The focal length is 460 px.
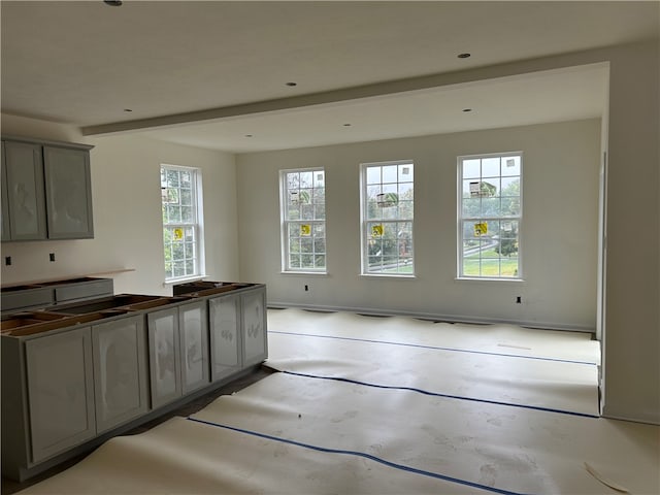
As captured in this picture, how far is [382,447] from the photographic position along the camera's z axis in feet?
10.2

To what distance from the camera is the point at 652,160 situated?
334cm

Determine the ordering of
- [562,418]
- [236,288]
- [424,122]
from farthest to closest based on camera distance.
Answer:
1. [424,122]
2. [236,288]
3. [562,418]

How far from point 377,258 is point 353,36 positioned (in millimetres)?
4717

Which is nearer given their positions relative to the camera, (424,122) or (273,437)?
(273,437)

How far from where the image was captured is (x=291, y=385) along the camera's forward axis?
4.30 m

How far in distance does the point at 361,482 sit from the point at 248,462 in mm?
740

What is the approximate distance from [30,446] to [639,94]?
467 cm

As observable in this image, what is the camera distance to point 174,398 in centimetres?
377

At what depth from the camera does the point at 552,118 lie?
593 cm

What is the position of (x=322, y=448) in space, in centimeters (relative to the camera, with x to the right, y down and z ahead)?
(-5, 134, 310)

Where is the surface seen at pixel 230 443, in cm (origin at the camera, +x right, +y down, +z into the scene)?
(-68, 134, 316)

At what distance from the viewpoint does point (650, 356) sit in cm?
340

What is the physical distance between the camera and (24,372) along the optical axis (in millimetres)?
2725

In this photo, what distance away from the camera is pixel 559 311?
249 inches

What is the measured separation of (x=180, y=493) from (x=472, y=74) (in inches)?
147

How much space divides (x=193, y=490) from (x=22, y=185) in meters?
3.92

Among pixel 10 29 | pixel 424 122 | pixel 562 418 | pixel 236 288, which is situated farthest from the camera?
pixel 424 122

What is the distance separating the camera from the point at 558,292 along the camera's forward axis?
632 centimetres

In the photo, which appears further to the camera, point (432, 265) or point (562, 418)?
point (432, 265)

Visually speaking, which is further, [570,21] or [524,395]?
[524,395]

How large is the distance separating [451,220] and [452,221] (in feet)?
0.07

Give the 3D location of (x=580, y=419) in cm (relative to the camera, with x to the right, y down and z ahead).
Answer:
(188, 129, 347)
